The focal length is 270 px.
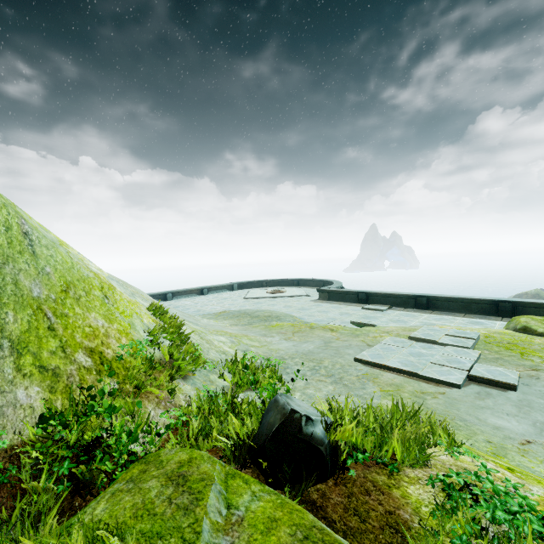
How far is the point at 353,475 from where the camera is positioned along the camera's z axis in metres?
2.42

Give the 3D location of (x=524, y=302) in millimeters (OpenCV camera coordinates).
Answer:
(11777, 1410, 12711)

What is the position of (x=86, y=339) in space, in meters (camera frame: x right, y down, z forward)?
(-2.83, 1.03, 4.14)

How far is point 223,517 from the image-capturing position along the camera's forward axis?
5.94ft

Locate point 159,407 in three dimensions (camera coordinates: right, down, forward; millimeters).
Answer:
(-1705, 2052, 4117)

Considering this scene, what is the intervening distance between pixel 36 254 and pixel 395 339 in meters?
9.11

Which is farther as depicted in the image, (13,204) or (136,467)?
(13,204)

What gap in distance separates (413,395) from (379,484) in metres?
3.71

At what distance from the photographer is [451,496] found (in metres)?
2.04

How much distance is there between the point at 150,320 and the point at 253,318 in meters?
7.78

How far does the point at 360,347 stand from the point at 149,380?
625 centimetres

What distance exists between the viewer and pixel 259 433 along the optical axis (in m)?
2.55

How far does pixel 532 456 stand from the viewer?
375 centimetres

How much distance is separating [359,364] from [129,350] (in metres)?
5.41

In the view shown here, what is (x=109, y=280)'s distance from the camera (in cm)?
584

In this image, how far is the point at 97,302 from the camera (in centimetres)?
486

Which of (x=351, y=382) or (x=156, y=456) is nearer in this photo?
(x=156, y=456)

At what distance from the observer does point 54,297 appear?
4164 mm

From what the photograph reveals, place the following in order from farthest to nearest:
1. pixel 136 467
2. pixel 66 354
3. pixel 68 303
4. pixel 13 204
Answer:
pixel 13 204
pixel 68 303
pixel 66 354
pixel 136 467

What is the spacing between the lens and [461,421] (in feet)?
15.0

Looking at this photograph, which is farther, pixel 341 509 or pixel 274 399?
pixel 274 399

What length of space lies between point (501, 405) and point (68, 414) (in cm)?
688

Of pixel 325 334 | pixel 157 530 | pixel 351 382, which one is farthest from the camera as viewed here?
pixel 325 334
